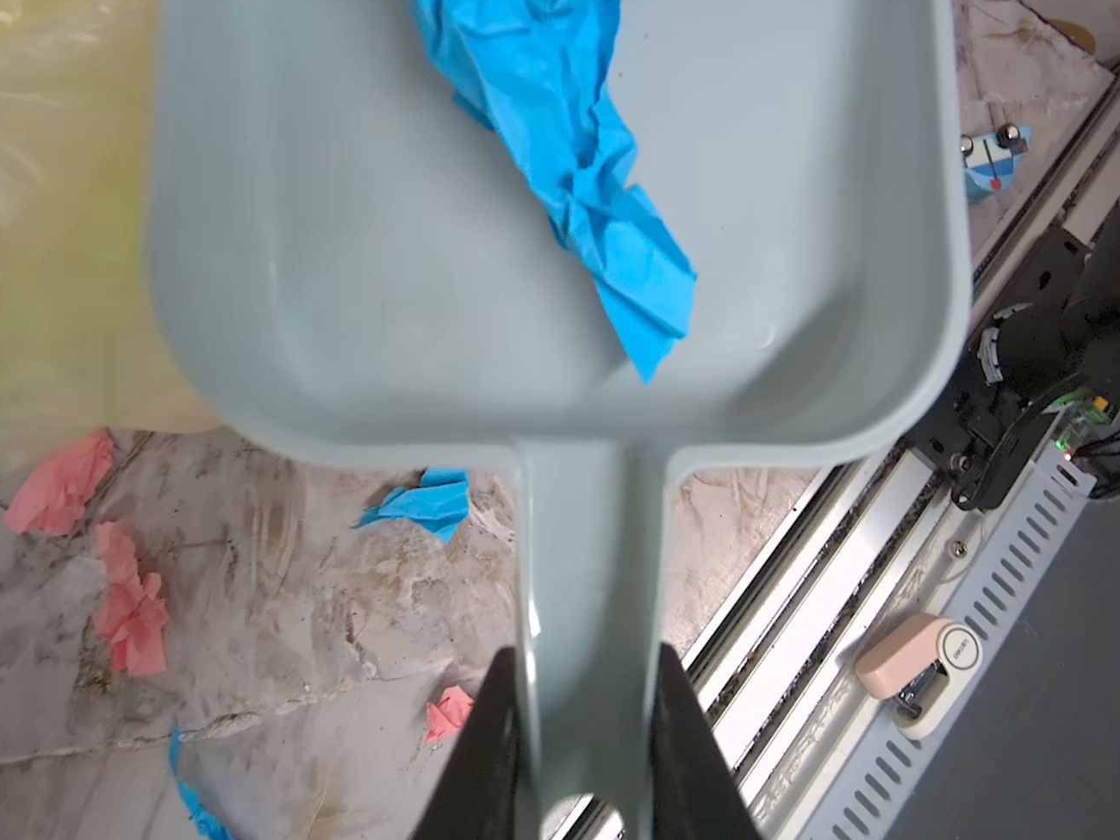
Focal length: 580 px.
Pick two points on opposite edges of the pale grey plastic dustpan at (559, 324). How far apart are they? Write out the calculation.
Real size ≈ 11.5 cm
Endpoints: (161, 324), (967, 324)
Size in the image = 967 - 161 = 806 px
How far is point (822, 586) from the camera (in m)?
0.367
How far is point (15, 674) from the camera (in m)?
0.329
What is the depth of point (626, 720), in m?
0.080
